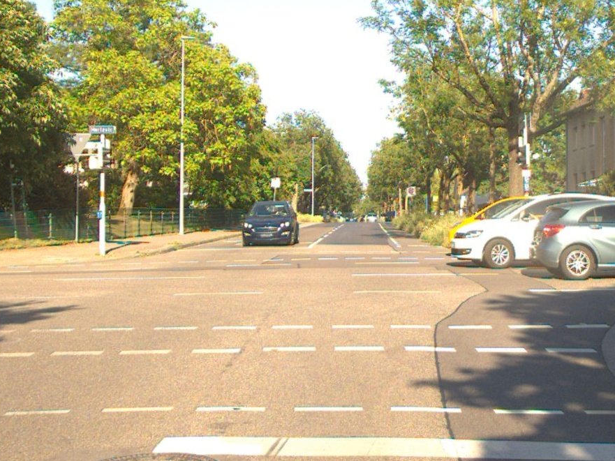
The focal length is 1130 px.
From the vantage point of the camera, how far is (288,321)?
13938 millimetres

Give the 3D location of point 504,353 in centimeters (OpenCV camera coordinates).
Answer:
(192, 115, 1094)

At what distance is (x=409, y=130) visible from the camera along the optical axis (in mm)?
73628

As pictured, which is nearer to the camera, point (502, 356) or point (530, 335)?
point (502, 356)

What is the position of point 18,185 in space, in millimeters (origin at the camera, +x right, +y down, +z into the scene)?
(-8553, -1296, 34311)

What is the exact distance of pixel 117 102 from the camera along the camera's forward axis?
2006 inches

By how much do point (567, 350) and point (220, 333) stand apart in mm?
3923

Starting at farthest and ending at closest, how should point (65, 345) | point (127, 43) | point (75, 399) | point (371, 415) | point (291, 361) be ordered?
point (127, 43), point (65, 345), point (291, 361), point (75, 399), point (371, 415)

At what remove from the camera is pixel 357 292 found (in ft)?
60.6

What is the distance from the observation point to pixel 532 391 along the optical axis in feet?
29.0

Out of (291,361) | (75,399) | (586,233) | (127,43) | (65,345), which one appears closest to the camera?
(75,399)

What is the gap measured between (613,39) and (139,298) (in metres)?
22.6

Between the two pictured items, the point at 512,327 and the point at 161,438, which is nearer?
the point at 161,438

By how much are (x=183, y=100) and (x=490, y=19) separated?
1774 centimetres

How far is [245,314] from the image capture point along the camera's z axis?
48.6ft

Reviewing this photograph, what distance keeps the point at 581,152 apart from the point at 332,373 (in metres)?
60.9

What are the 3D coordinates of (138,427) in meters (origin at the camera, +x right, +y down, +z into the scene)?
(-1.10, 1.23, 7.55)

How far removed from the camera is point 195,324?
1374 cm

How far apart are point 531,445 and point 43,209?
36823 mm

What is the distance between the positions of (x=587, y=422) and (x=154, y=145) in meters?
48.7

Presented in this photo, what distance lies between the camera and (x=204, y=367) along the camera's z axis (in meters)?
10.2

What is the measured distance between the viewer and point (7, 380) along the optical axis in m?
9.90
